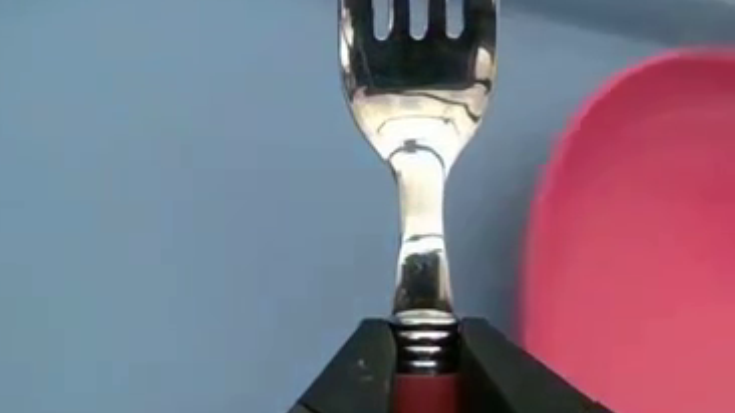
> Estimate depth: pixel column 653, row 197. Answer in m. Reply in plain English.
Pixel column 653, row 197 is at a depth of 0.213 meters.
> which one closer to camera, pixel column 99, row 245 or pixel column 408, row 3? Reply in plain English.
Of pixel column 99, row 245 and pixel column 408, row 3, nearest the camera position is pixel column 408, row 3.
> the depth at pixel column 15, row 255? Answer in m. Reply in plain English.
Along the camera's viewing axis, pixel column 15, row 255 is 0.143 meters out.
> Estimate depth: pixel column 645, row 5. Answer in m. Reply in plain English.
The camera depth at pixel column 645, row 5 is 0.264 meters.
> How far are pixel column 645, row 5 and pixel column 408, row 3 from each other? Answer in m. Reply in plain English.
distance from pixel column 645, row 5 to pixel column 408, row 3 is roughly 0.185 meters
> As seen in the photo, which lies farther from the camera: pixel column 472, row 369 or pixel column 27, row 397? Reply in plain English.
Of pixel column 472, row 369 and pixel column 27, row 397, the more remote from the camera is pixel column 27, row 397.
